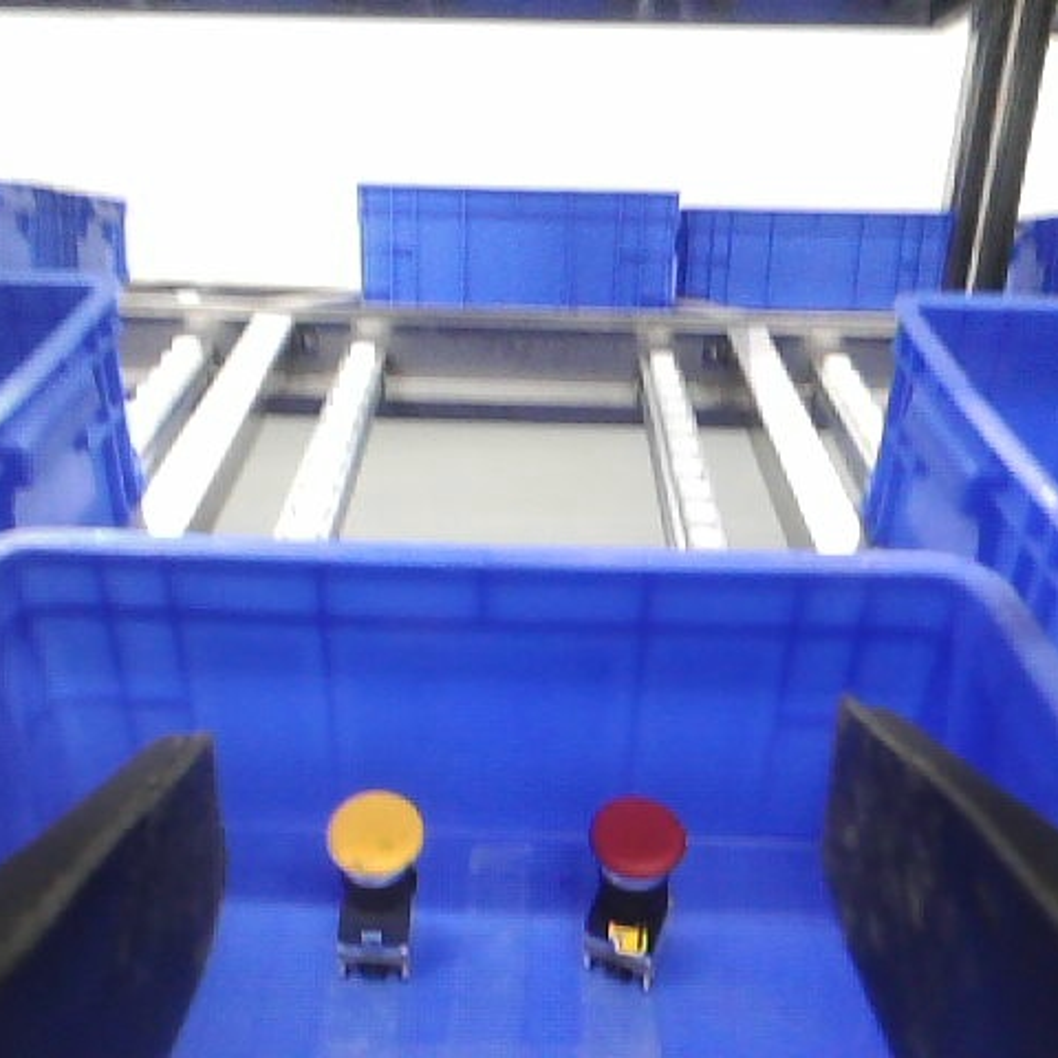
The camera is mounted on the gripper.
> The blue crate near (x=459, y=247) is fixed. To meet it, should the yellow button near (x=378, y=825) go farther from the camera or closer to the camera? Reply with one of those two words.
Farther.
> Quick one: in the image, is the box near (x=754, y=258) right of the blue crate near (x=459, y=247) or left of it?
Right.
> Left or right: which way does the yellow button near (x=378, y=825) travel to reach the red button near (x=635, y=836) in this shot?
Right.
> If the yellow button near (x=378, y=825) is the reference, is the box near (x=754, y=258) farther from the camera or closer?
Farther.
